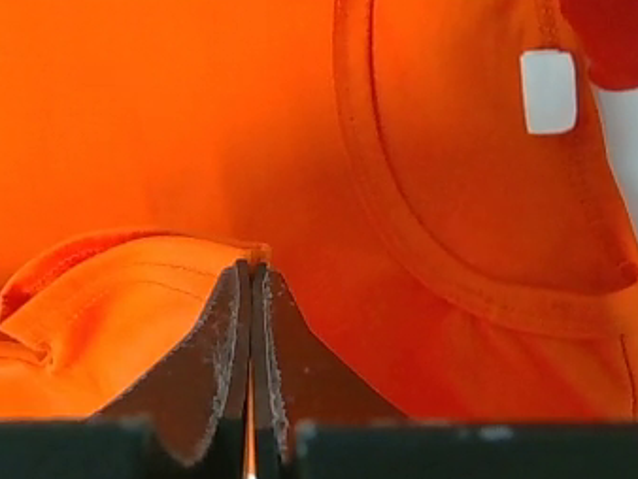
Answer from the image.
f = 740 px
depth from camera for point x=535, y=163
A. 9.7 in
B. 15.9 in
C. 26.0 in
A. 9.7 in

Compute the depth of the small white tag at x=548, y=91 in camera coordinates.
A. 16.3 in
B. 50.0 in
C. 28.5 in
D. 9.3 in
D. 9.3 in

Which of point x=227, y=349 and the orange collar at x=357, y=12 is the camera farther from?
A. the orange collar at x=357, y=12
B. point x=227, y=349
A. the orange collar at x=357, y=12

Give the depth of point x=608, y=200 relative to the camera.
A. 9.4 in
B. 5.0 in
A. 9.4 in

Which one is closer to the lens, point x=155, y=121 or point x=540, y=398, in this image?
A. point x=540, y=398
B. point x=155, y=121
A. point x=540, y=398

Next, the distance between point x=540, y=398 and the small white tag at x=548, y=91.
A. 0.9 in
B. 1.9 in
C. 4.0 in
C. 4.0 in

What's the range from the camera to point x=327, y=95?
A. 26.9 in
B. 11.0 in
C. 17.2 in
D. 7.0 in
B. 11.0 in

what depth is point x=25, y=80 at
A. 14.3 in
B. 7.6 in
C. 27.0 in
A. 14.3 in

